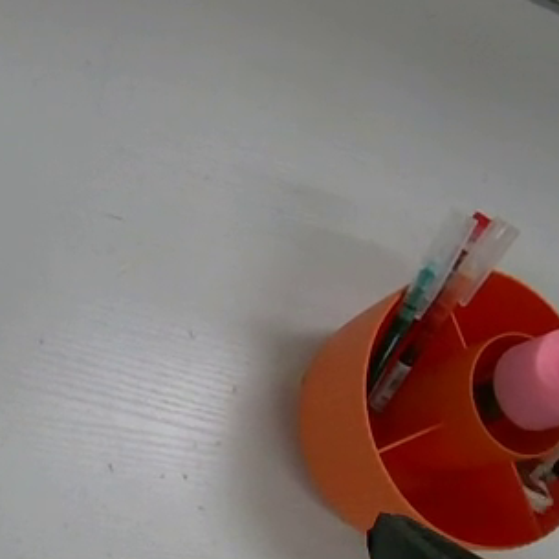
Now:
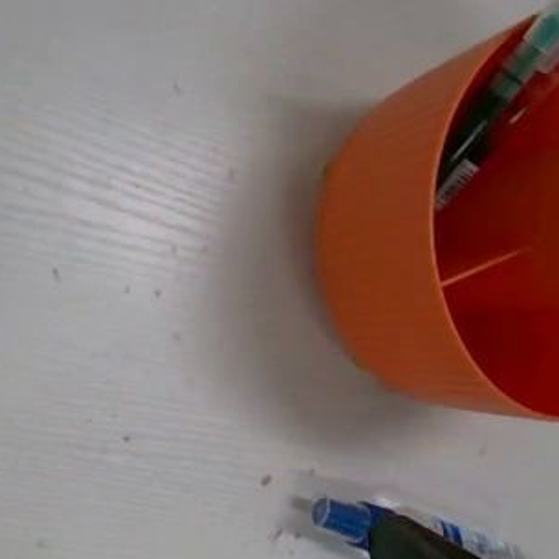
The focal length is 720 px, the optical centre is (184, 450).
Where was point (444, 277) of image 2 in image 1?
[380, 447]
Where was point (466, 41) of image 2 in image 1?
[400, 283]
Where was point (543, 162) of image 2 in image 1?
[444, 367]
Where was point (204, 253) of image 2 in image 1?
[217, 446]
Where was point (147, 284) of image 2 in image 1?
[177, 471]
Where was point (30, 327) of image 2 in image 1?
[92, 506]
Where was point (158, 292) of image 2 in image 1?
[185, 475]
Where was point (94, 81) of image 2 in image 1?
[133, 336]
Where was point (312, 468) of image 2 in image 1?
out of view
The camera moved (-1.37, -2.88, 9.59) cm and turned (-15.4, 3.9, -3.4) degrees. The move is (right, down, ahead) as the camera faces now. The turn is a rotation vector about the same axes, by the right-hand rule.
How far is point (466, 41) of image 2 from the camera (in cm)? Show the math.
In image 1: (400, 283)
Lens distortion: too large to triangulate
Estimated depth ≈ 34.3 cm
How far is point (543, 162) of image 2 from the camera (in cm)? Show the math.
In image 1: (444, 367)
Lens distortion: small
With the camera's turn undone = (444, 367) rotated by (15.4, -3.9, 3.4) degrees = (415, 179)
Disparity in x = 415 − 543 = -128 px
Pixels from centre = 415 − 184 = 231 px
Depth = (focal length × move right − pixels from centre × move ahead) / disparity = (720 × (-1.37) − 231 × 9.59) / (-128) = (-986.4 − 2215.29) / (-128) = -3201.69 / (-128) = 25.0 cm
